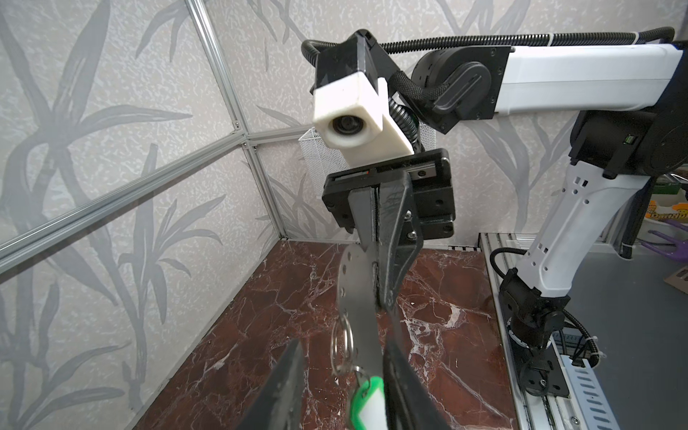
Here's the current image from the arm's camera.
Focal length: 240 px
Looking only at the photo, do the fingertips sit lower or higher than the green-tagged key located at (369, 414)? higher
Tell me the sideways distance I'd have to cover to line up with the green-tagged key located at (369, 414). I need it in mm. 12mm to the right
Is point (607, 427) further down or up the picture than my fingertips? down
